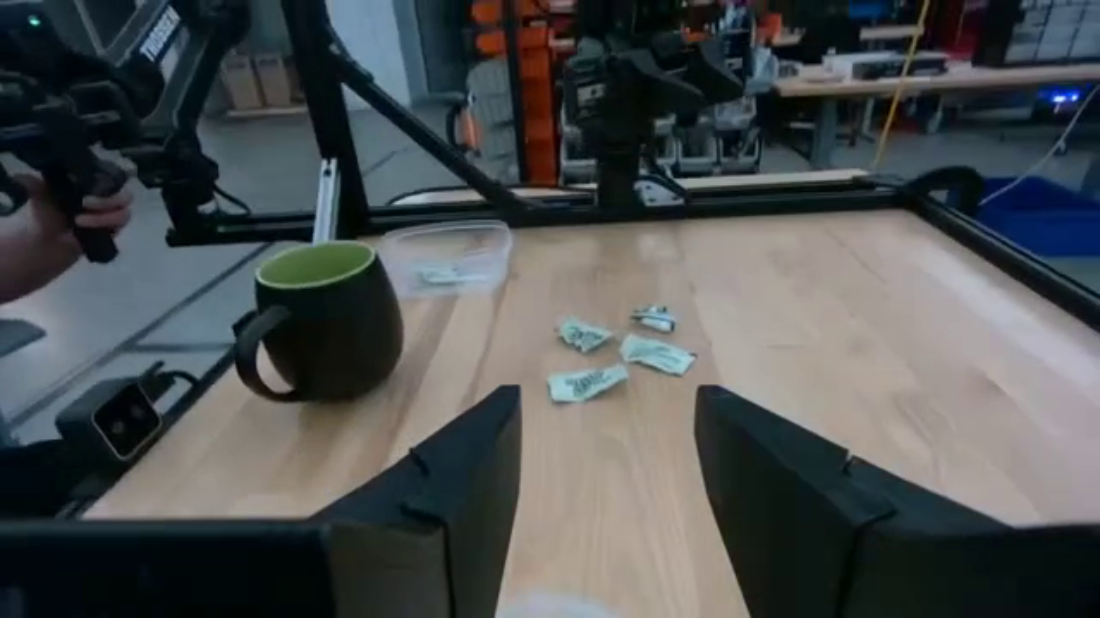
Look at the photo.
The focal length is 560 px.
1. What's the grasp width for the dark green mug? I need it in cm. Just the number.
10.9
